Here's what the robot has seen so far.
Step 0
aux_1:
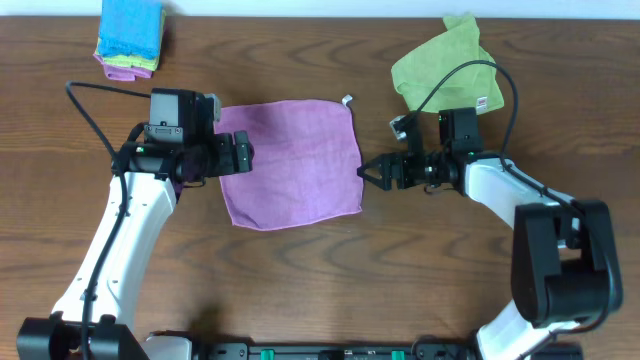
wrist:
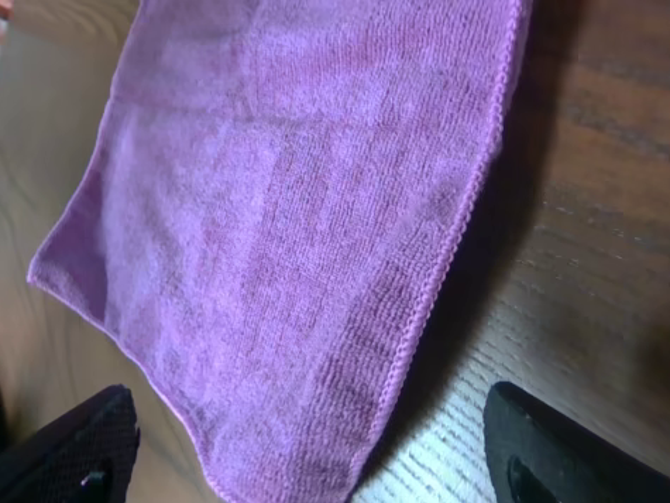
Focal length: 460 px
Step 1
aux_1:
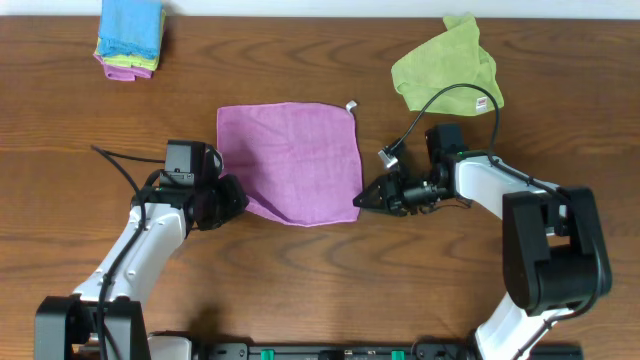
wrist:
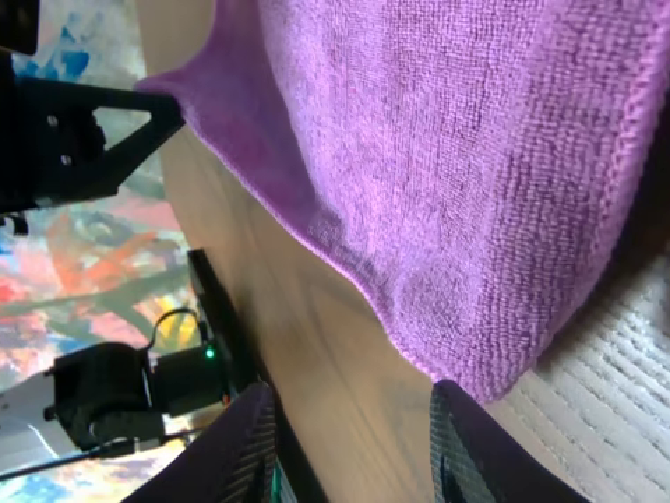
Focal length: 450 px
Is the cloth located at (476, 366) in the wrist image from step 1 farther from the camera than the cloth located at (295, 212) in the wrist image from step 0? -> no
